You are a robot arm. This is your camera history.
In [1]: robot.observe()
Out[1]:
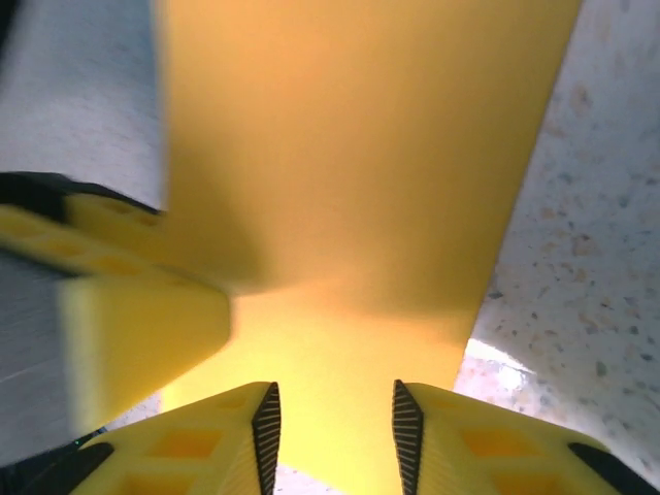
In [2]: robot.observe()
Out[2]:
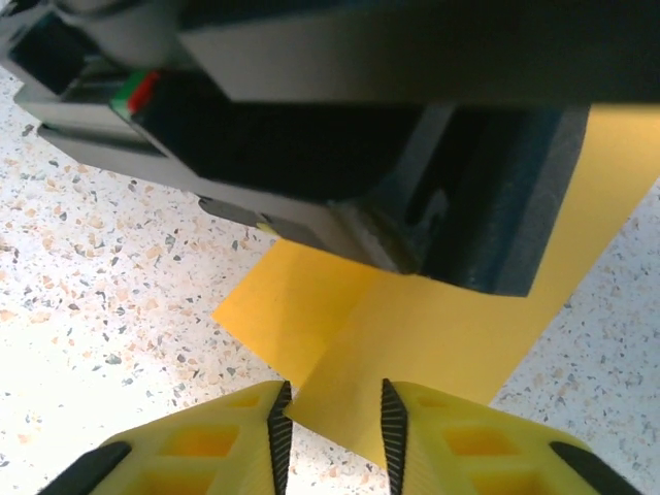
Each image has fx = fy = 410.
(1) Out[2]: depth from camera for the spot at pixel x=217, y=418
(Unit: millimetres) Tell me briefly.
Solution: The spot at pixel x=217, y=418 has a depth from the camera of 71 millimeters.
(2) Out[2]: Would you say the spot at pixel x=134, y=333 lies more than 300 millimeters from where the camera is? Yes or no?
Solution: No.
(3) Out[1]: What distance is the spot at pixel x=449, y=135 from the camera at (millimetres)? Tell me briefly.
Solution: The spot at pixel x=449, y=135 appears at a camera distance of 95 millimeters.
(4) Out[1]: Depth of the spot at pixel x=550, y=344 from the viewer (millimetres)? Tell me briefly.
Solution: The distance from the camera to the spot at pixel x=550, y=344 is 92 millimeters.
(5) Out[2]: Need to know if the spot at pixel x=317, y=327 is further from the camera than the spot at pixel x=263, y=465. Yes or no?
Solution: Yes.
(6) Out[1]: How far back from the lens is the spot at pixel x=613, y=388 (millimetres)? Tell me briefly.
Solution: Along the camera's viewing axis, the spot at pixel x=613, y=388 is 85 millimeters out.
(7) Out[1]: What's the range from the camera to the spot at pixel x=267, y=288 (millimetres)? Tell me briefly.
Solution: The spot at pixel x=267, y=288 appears at a camera distance of 129 millimeters.
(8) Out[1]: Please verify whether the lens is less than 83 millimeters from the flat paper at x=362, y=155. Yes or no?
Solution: No.
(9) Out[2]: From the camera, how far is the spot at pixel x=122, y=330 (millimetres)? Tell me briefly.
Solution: The distance from the camera to the spot at pixel x=122, y=330 is 128 millimeters.
